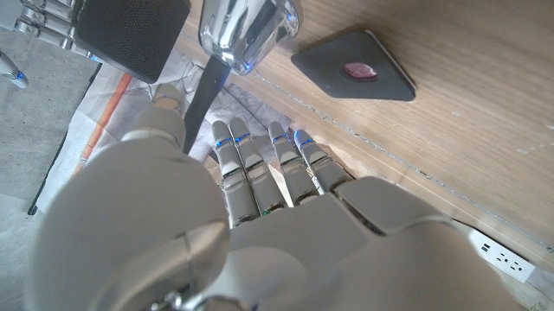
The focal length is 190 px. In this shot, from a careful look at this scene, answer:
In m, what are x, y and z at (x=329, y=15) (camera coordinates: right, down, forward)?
(0.034, -0.080, 0.116)

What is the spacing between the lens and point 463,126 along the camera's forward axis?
0.448 feet

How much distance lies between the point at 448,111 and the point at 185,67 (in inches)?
29.80

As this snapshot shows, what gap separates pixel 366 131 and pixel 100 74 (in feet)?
3.165

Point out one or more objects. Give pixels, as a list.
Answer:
- dark handle (198,93)
- polished bowl (247,31)

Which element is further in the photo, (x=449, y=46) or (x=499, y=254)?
(x=499, y=254)

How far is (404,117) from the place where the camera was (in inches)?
6.86

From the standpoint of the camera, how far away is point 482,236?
0.453 metres

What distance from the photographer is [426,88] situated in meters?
0.124

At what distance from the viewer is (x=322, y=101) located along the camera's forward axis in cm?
26.8

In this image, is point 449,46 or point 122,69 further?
point 122,69

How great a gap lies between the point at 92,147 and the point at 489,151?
1.063 metres

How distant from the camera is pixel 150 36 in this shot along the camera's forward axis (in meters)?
0.208

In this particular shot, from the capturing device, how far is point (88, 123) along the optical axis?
2.494ft

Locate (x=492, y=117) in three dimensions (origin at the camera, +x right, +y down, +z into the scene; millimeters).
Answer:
(129, -23, 113)

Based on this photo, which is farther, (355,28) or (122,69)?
(122,69)

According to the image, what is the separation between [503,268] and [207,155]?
0.840 m

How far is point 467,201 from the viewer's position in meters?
0.297
